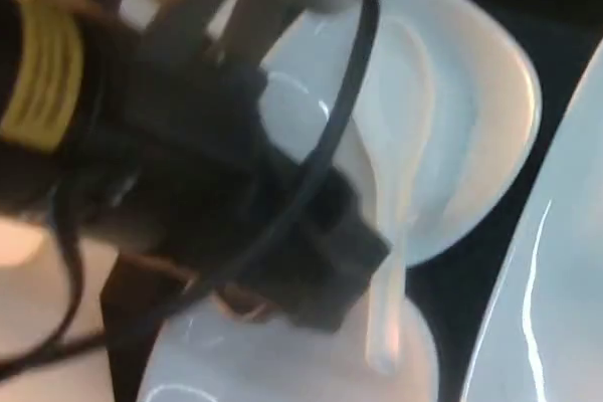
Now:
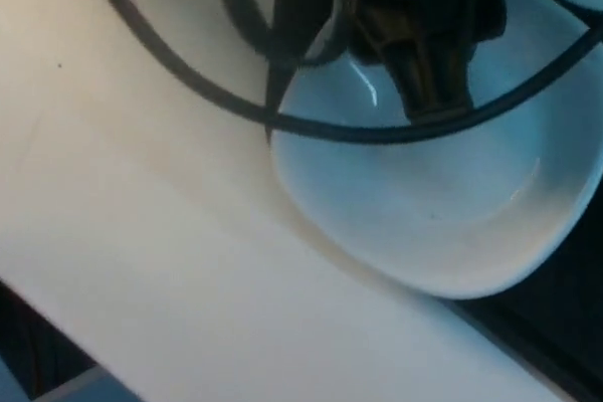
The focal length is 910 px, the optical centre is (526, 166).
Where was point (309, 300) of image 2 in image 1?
out of view
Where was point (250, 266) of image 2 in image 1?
out of view
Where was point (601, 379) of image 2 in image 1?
out of view
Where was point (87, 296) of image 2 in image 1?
out of view
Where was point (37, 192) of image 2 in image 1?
out of view
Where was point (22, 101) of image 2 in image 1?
out of view
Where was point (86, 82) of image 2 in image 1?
out of view
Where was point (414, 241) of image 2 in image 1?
out of view
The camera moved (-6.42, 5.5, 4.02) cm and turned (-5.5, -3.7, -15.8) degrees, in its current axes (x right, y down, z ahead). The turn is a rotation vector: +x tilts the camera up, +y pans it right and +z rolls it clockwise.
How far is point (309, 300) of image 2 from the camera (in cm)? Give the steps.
Same point in image 1: out of view, so can't triangulate
Depth by eye ≈ 38.2 cm
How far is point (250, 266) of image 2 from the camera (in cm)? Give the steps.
Same point in image 1: out of view, so can't triangulate
Depth by eye ≈ 38.9 cm
